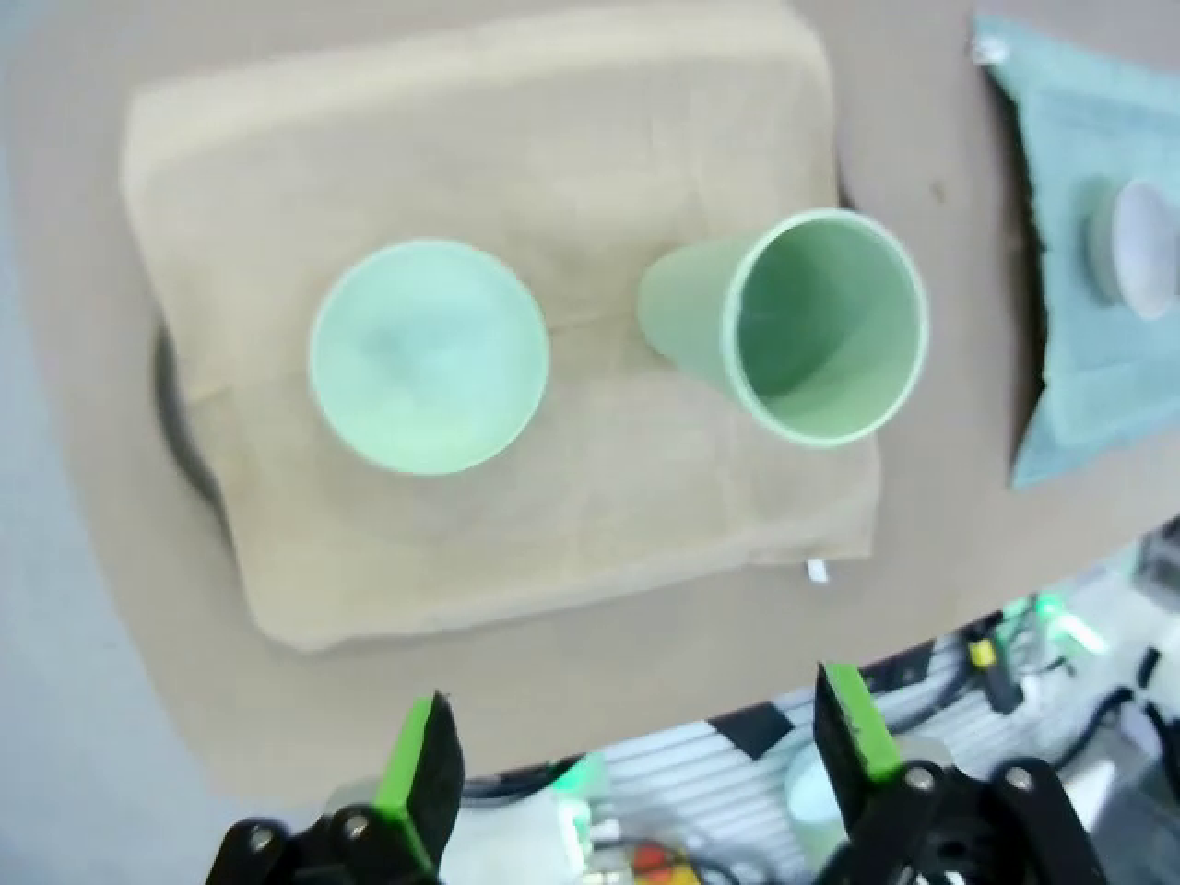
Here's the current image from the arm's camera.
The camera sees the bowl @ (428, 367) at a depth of 0.36 m.
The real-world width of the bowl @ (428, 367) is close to 0.12 m.
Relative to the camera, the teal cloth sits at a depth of 0.39 m.
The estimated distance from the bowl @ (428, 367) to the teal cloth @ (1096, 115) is 0.56 m.
